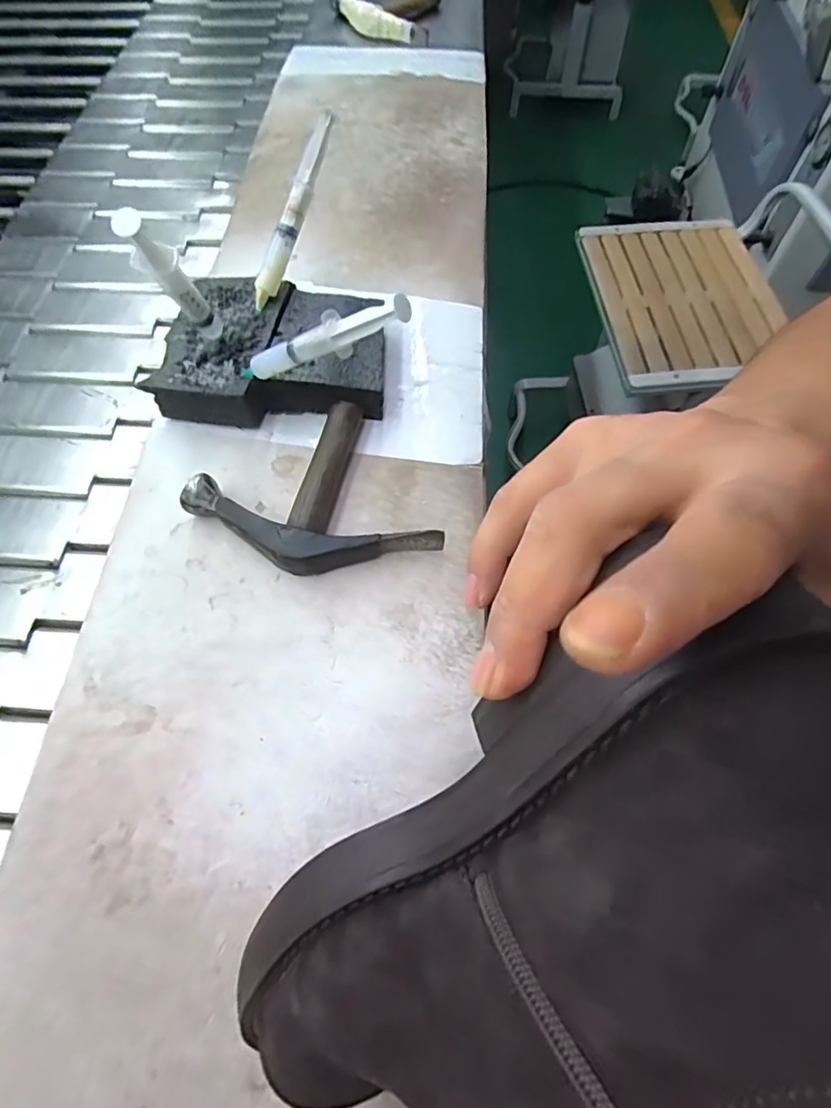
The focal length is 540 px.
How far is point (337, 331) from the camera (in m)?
0.335
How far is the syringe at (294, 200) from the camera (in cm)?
40.6
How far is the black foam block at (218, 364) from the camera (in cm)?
41.9
